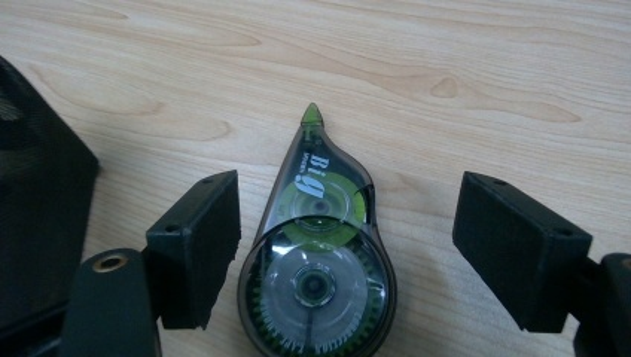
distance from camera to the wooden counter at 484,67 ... 6.5 inches.
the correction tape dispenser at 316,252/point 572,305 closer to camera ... Point 572,305.
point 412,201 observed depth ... 5.0 inches.
